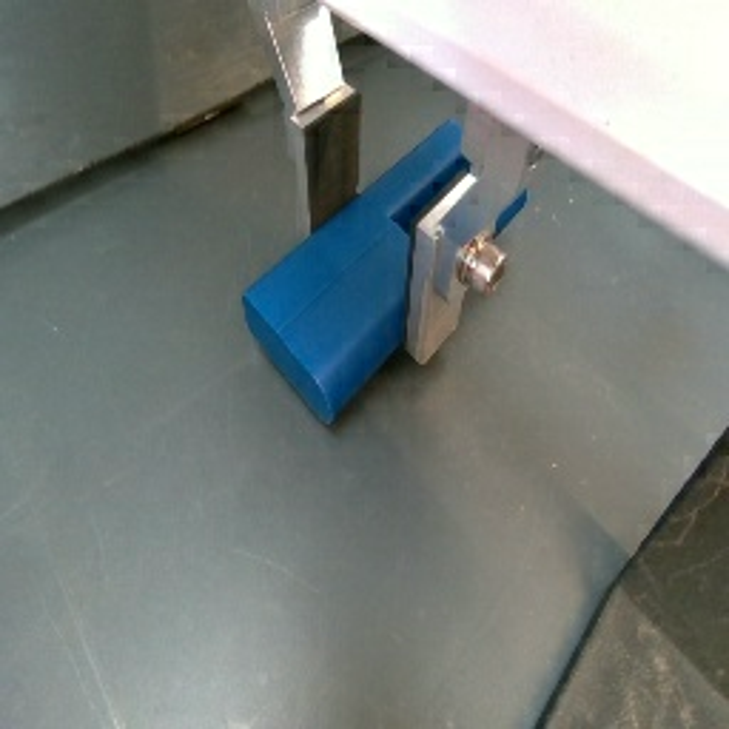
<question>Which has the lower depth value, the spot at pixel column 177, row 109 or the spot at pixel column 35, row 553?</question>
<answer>The spot at pixel column 35, row 553</answer>
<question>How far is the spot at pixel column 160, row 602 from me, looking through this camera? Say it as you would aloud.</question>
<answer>One hundred nine millimetres</answer>
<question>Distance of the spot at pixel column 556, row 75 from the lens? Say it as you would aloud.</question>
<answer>Sixty-two millimetres</answer>
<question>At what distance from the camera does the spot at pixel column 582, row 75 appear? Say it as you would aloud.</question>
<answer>Sixty millimetres</answer>
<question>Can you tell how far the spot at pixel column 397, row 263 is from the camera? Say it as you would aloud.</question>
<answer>One hundred thirty-eight millimetres</answer>
